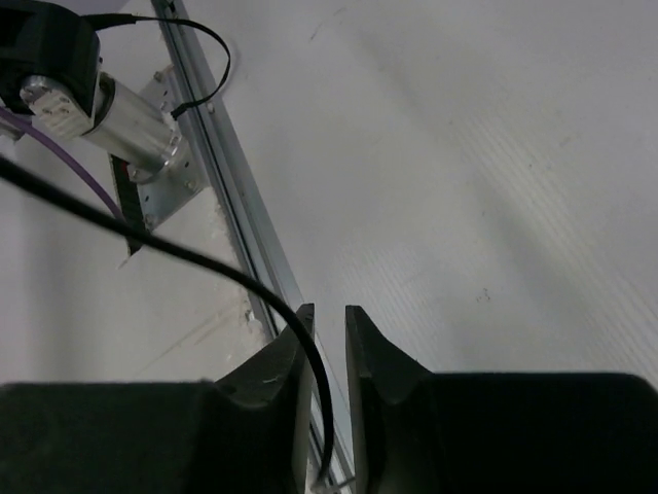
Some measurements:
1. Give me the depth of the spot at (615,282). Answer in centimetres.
Roughly 22.0cm.
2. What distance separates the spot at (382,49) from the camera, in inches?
The spot at (382,49) sits about 13.5in away.
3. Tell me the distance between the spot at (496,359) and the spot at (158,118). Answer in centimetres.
Around 38.0cm.
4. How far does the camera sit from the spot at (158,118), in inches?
Roughly 16.1in from the viewpoint.
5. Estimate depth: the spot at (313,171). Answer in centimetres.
The camera is 34.2cm from the spot at (313,171).
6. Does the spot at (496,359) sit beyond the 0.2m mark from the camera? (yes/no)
Yes.
